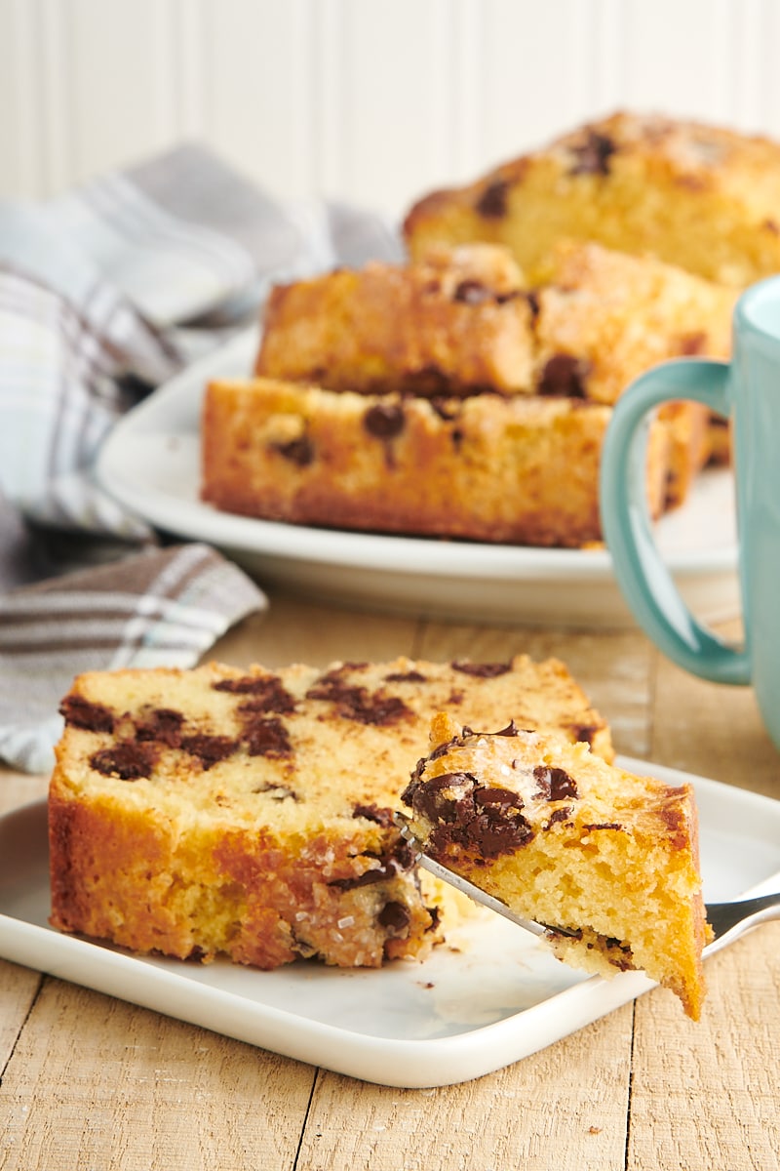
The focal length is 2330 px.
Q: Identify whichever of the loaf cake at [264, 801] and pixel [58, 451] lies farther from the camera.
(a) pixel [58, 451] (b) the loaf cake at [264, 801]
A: a
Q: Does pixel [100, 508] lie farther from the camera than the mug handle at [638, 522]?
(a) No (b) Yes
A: b
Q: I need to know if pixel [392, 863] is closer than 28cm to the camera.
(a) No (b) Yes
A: a
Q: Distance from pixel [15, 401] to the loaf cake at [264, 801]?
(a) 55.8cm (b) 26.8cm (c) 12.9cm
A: b
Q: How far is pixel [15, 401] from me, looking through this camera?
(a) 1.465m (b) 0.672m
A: b
